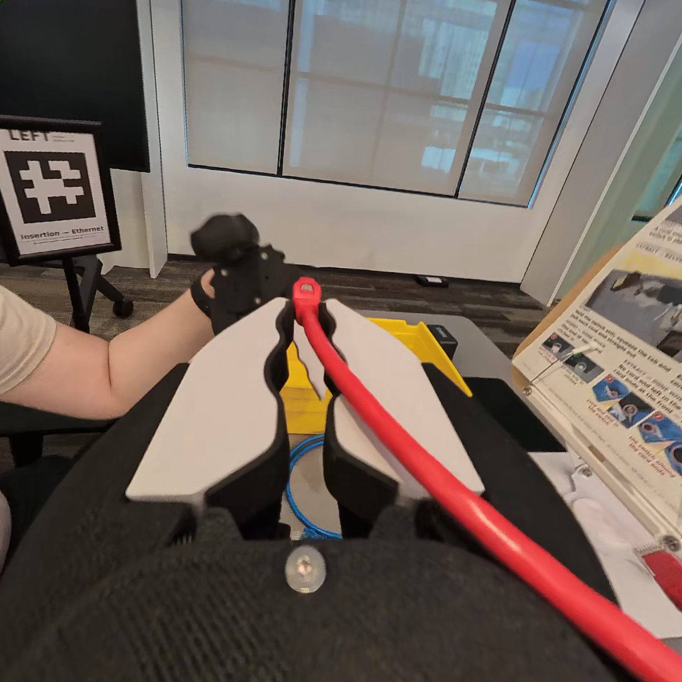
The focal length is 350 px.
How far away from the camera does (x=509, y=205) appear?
10.548ft

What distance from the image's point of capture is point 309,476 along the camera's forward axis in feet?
1.575

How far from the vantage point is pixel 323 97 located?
2530mm

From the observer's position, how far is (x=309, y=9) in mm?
2250

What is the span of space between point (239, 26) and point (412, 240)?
2036mm

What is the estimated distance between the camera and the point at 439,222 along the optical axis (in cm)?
315.8

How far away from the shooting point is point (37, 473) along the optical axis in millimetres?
537

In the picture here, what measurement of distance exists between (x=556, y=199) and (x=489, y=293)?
3.218 ft

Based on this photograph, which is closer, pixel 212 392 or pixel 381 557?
pixel 381 557

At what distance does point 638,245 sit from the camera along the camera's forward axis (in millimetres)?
443

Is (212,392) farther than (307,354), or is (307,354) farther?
(307,354)

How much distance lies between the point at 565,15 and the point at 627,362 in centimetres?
347.8

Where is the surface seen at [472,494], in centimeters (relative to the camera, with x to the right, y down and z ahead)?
(2.2, 2.6, 6.5)

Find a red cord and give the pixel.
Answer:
(414,443)

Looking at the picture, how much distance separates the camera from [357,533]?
0.425 m

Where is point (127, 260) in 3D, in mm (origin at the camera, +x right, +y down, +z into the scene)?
(-1652, -623, 2546)

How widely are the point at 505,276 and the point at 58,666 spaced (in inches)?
155.77

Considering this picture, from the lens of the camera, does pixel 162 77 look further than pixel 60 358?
Yes
